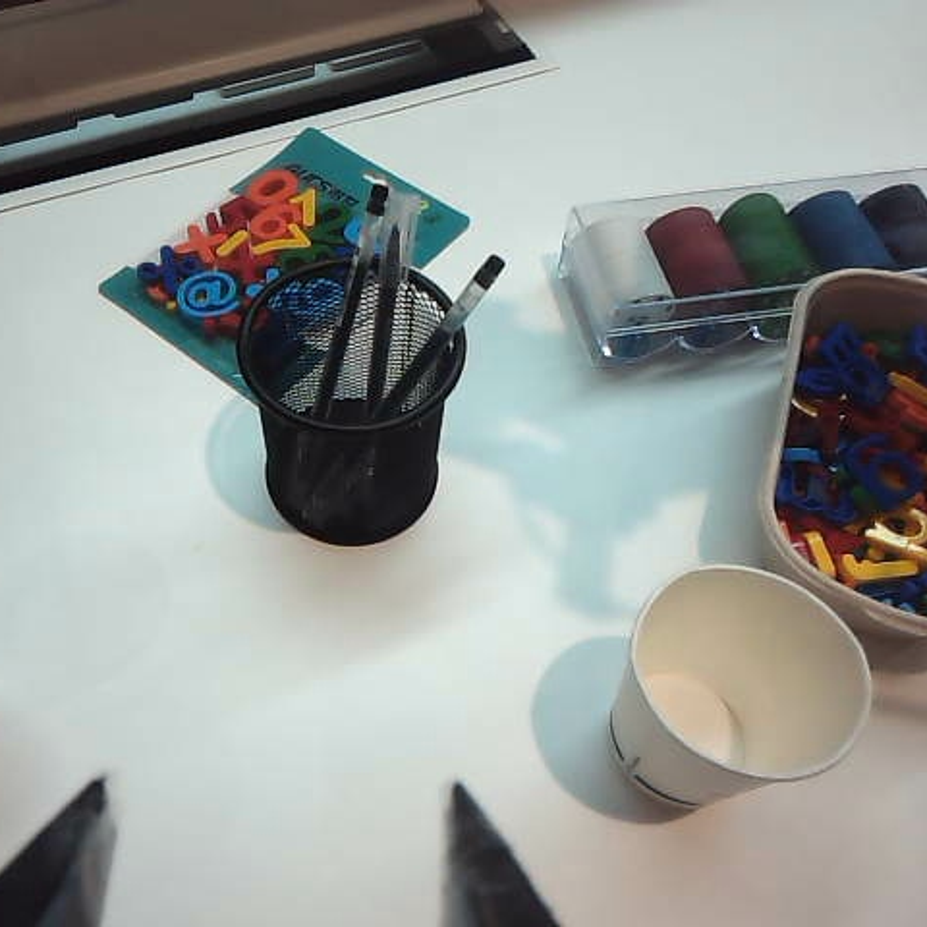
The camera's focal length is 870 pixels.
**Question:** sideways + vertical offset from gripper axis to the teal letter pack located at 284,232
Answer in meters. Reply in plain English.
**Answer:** Go 0.038m to the left and 0.046m down.

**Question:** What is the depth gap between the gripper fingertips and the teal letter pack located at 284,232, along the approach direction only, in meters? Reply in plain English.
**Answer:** Roughly 0.436m ahead of the tips.

